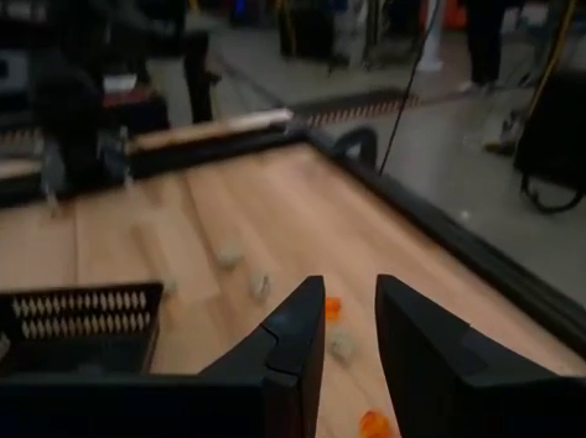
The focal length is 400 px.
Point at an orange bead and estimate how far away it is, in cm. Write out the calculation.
Position in the image: (376, 426)
Endpoints: (361, 428), (392, 428)
Size in pixels = 392 - 361 = 31 px
True size: about 2.3 cm
Distance = focal length * true size / size in pixels = 400 * 2.3 / 31 = 29.7 cm
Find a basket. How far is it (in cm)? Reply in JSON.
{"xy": [67, 329], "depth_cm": 36.4}
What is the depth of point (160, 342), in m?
0.368
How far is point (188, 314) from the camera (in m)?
0.395
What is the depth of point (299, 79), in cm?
376.9
